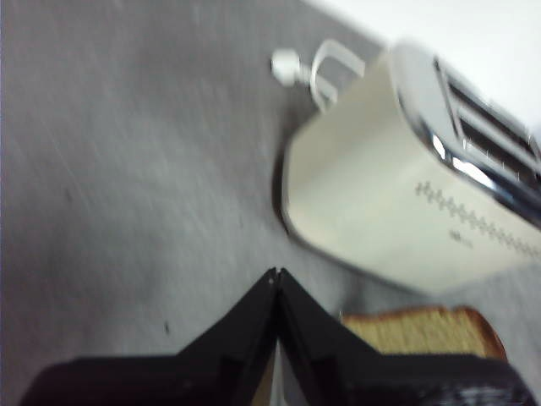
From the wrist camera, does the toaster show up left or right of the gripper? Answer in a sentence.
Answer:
The toaster lies to the gripper's right.
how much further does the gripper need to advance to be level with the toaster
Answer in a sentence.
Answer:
The toaster lies ahead of the gripper tips, along the gripper axis, by 16.8 centimeters.
